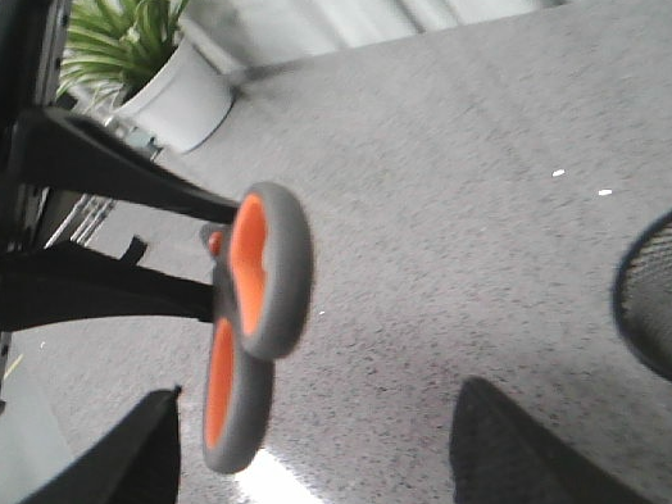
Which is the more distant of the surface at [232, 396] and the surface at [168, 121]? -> The surface at [168, 121].
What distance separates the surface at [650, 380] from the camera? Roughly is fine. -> Around 0.33 metres.
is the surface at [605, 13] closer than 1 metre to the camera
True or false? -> True.
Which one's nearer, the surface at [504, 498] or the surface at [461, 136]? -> The surface at [504, 498].
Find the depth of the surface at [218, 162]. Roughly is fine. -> Around 0.93 metres.
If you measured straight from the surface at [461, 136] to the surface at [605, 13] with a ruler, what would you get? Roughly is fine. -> Around 0.15 metres.
